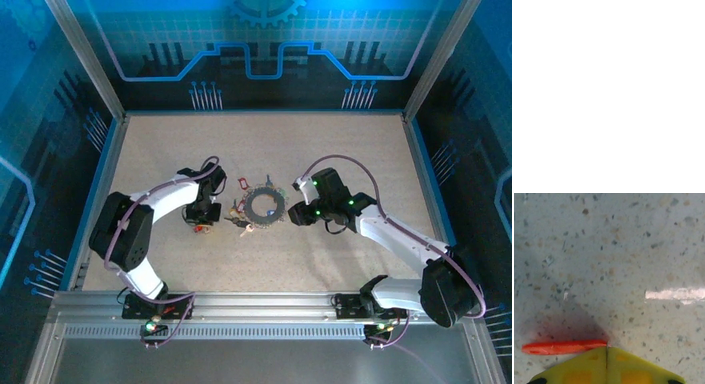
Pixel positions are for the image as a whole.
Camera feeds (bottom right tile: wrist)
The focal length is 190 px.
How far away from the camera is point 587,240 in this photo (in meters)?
0.084

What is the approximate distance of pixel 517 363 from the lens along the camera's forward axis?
12.1cm

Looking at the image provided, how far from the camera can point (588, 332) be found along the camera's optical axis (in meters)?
0.107

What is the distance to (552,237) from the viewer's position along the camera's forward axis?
84 millimetres

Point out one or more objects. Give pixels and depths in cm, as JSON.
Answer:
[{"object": "red key", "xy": [565, 347], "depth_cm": 10.9}]

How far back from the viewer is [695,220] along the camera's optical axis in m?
0.079

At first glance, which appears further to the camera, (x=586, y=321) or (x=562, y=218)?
(x=586, y=321)

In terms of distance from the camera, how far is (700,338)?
106 mm

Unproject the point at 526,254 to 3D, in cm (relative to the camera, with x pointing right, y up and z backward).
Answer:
(-3.8, 1.6, -8.8)

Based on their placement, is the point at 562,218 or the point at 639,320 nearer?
the point at 562,218

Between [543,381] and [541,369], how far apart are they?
68mm

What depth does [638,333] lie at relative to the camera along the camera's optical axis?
10.6 cm

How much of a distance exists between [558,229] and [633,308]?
52 mm

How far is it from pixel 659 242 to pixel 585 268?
0.114 ft

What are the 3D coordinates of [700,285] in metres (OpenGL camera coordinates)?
(0.043, 0.002, -0.092)

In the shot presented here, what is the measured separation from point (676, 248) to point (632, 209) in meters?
0.026

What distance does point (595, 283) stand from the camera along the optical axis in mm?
93
